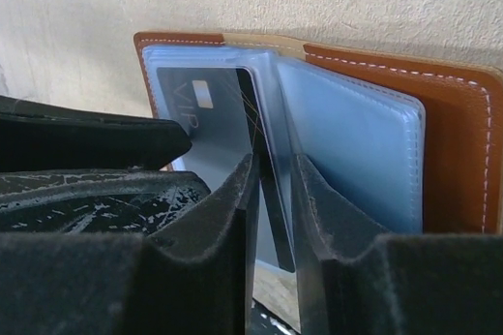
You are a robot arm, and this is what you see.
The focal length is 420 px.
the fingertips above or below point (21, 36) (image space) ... below
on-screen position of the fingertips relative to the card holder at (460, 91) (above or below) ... below
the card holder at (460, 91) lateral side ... right
